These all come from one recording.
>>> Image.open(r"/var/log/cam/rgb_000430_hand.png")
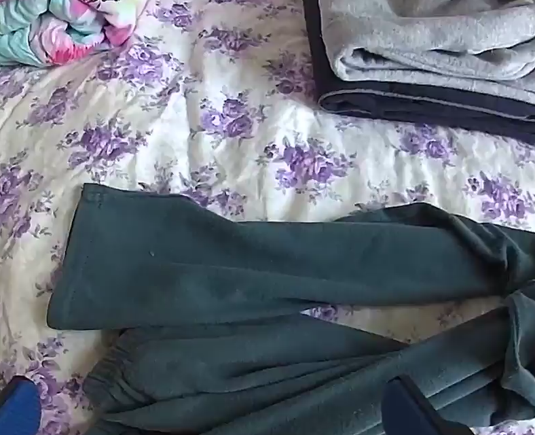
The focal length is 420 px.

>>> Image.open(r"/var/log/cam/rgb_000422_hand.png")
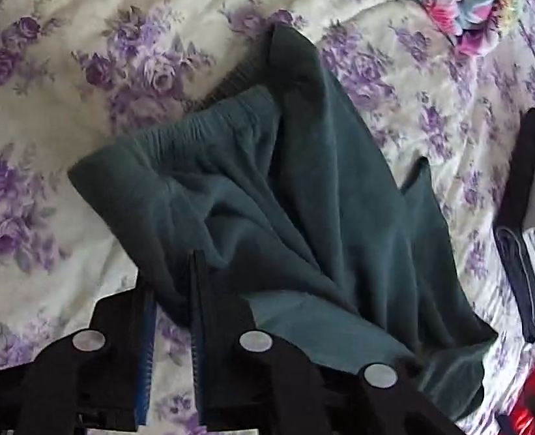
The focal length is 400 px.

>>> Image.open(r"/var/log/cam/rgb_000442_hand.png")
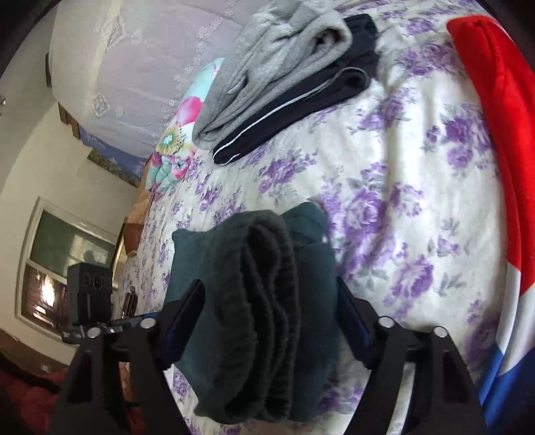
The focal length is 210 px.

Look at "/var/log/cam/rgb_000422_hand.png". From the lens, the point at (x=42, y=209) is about 154 mm away.
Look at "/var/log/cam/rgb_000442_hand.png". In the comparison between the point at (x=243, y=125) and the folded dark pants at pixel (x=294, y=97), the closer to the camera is the folded dark pants at pixel (x=294, y=97).
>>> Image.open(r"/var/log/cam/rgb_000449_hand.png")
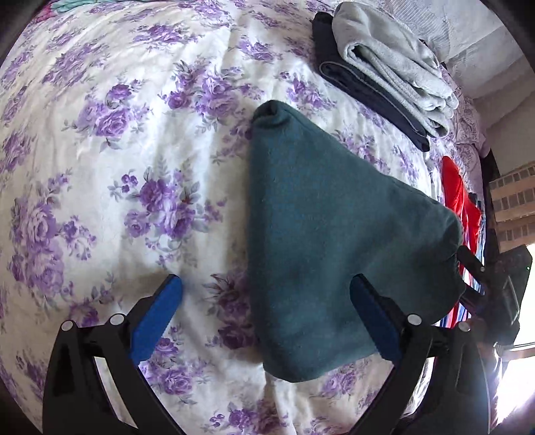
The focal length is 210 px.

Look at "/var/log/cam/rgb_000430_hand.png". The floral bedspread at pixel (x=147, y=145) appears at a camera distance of 291 mm.
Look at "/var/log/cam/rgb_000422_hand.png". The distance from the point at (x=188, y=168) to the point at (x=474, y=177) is 312 mm.
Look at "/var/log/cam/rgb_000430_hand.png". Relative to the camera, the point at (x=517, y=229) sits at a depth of 243 mm.
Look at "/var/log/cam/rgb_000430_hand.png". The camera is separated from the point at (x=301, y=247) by 238 mm.
